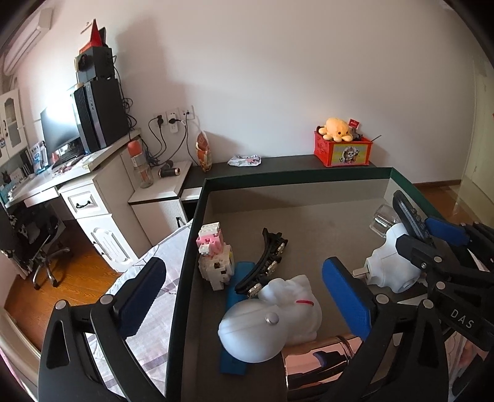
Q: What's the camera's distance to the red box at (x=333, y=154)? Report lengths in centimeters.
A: ~95.5 centimeters
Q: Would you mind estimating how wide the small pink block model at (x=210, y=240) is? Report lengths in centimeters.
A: ~2.2 centimeters
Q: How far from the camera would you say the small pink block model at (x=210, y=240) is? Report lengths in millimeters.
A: ~148 millimeters
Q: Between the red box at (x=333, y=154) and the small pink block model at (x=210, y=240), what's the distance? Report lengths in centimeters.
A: ~101.6 centimeters
